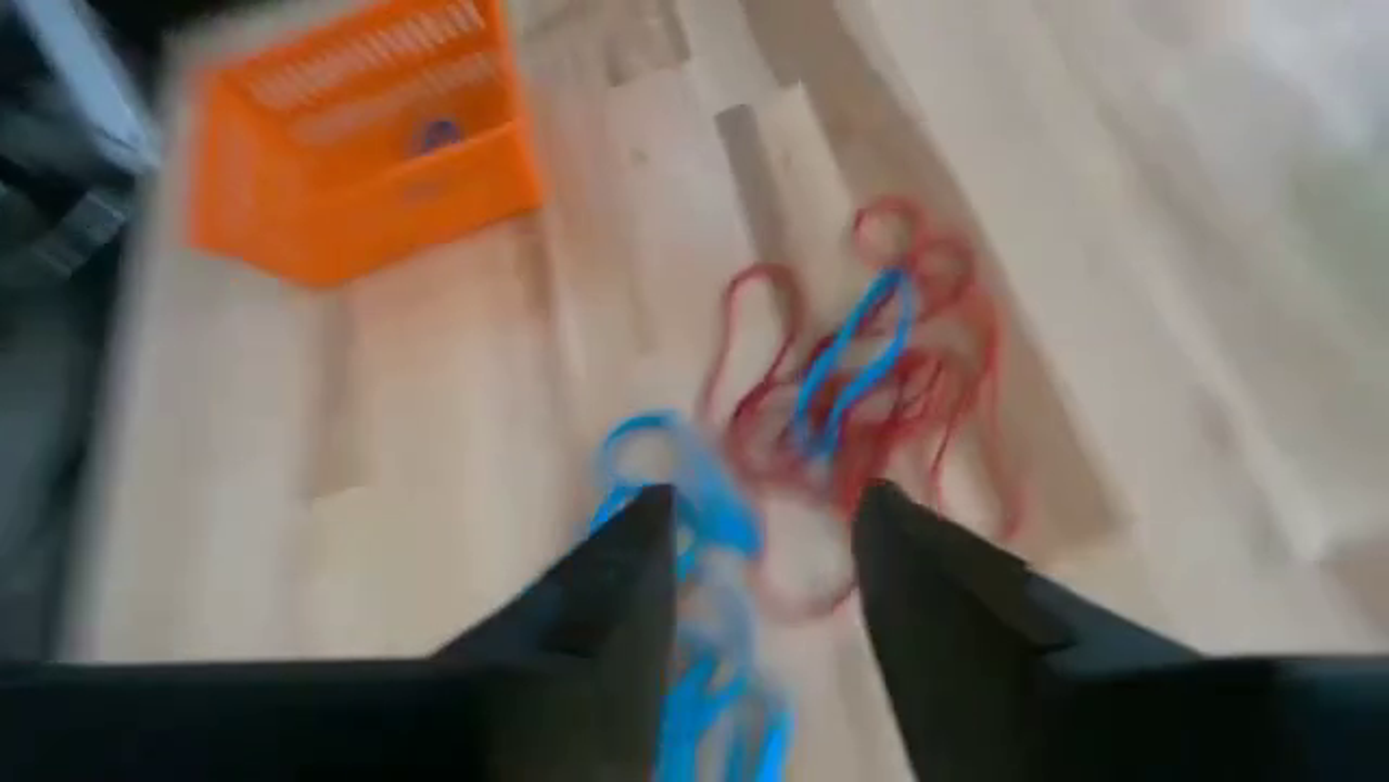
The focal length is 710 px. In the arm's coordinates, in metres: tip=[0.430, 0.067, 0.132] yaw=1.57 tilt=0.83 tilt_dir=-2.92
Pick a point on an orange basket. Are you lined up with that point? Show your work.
Orange basket: at (363, 159)
Spot straight below the gripper: (840, 625)
Gap right in the image: about -0.226 m
Gap up in the image: about 0.236 m
Image right, in the arm's axes = (cos(yaw), sin(yaw)) = (cos(1.57), sin(1.57)) = (0.001, 1.000)
Image up, in the arm's axes = (-sin(yaw), cos(yaw)) = (-1.000, 0.001)
Move = gap right * image right + gap up * image up = -0.226 * (0.001, 1.000) + 0.236 * (-1.000, 0.001) = (-0.236, -0.226) m
New position = tip + move = (0.430, 0.067) + (-0.236, -0.226) = (0.194, -0.159) m
Distance to move = sqrt((-0.236)^2 + (-0.226)^2) = 0.327 m
Lined up (within 0.02 m)? 0.327 >= 0.02, so no
